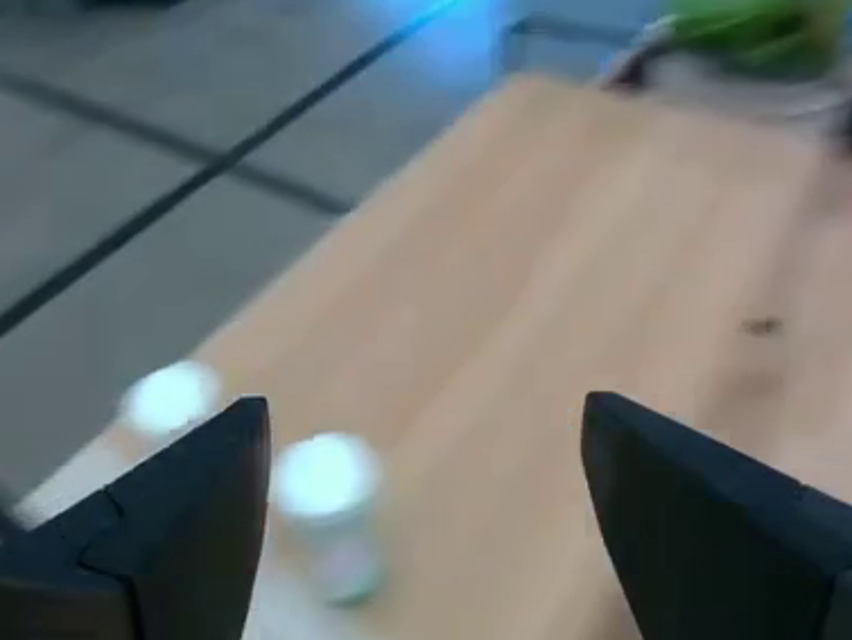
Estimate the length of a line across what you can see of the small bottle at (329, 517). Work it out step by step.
Real size ≈ 2.5 cm
Endpoints: (286, 520), (372, 516)
Size in the image = √((372 − 286)² + (520 − 516)²) = 86 px
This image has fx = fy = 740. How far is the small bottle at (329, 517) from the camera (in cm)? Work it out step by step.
Distance from the camera = focal length × real size / size in the image = 740 × 2.5 / 86 = 21.5 cm
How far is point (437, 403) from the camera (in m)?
0.295
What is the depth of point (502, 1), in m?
2.700
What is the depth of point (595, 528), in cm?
24.9
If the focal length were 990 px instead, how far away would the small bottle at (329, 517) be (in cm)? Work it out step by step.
Distance from the camera = focal length × real size / size in the image = 990 × 2.5 / 86 = 28.8 cm
